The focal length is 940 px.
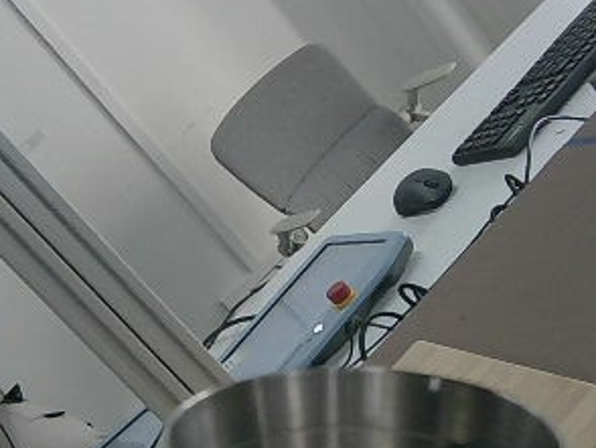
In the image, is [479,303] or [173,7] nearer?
[479,303]

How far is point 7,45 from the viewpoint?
2552 millimetres

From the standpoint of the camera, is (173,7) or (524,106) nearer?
(524,106)

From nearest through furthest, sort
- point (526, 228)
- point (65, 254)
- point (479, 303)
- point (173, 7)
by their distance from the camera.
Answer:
point (65, 254) → point (479, 303) → point (526, 228) → point (173, 7)

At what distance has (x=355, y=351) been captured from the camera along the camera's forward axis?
41.56 inches

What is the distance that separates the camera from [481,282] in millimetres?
758

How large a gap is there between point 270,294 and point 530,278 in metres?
0.70

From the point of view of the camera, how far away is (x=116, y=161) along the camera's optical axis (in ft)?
8.76

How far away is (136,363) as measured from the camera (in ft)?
2.27

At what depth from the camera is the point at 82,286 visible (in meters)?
0.68

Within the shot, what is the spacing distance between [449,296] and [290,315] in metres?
0.47

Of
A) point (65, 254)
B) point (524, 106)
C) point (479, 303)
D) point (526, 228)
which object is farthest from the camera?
point (524, 106)

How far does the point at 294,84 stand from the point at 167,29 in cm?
54.1

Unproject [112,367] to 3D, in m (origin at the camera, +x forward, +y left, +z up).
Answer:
(0.687, 0.136, -0.106)

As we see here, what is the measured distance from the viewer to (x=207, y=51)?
9.133 ft

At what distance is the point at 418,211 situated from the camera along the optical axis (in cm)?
128.7

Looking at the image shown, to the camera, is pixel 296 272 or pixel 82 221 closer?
pixel 82 221

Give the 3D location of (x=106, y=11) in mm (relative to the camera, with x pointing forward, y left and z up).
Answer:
(2660, 539, 598)

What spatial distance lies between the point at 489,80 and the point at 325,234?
0.38 m

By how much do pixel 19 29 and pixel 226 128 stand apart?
0.71 meters

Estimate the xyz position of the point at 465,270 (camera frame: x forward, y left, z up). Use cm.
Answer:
(79.6, -14.1, -3.9)

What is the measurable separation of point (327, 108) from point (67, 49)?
2.485 feet

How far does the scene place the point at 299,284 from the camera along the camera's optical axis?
4.257 ft
